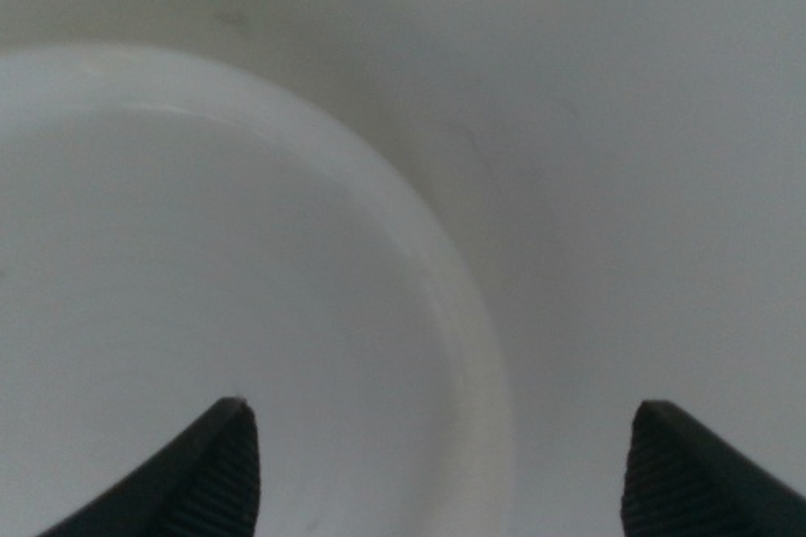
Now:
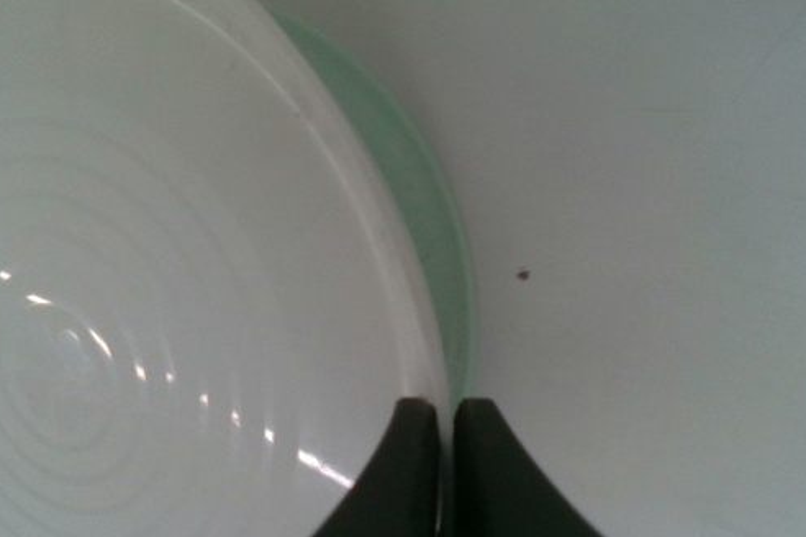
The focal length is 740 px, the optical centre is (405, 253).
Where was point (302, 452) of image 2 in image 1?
out of view
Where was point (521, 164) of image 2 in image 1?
out of view
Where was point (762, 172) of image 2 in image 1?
out of view
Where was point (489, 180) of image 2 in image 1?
out of view
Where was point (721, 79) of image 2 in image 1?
out of view
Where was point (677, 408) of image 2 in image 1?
out of view
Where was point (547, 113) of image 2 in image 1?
out of view
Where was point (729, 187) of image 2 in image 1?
out of view
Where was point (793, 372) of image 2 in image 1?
out of view
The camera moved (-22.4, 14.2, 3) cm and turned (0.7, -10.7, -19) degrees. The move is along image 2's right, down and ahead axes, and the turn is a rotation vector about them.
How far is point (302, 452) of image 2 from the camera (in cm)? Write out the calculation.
Same point in image 1: out of view, so can't triangulate
Estimated depth: about 13.8 cm
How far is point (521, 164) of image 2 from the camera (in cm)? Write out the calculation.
Same point in image 1: out of view, so can't triangulate
Estimated depth: about 21.5 cm
